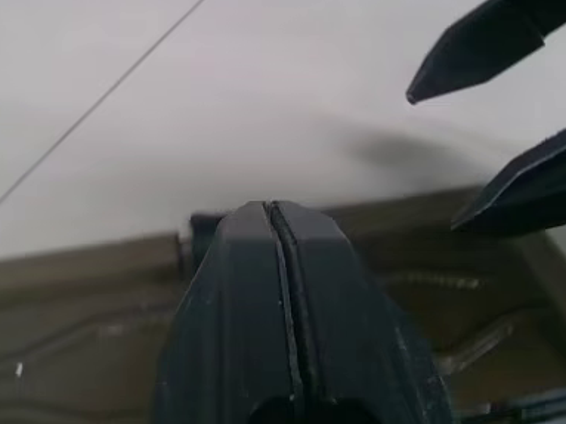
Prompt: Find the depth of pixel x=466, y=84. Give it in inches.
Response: 9.3 in.

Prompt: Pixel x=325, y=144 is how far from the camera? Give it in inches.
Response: 9.8 in.

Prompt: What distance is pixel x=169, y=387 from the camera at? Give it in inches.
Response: 2.5 in.

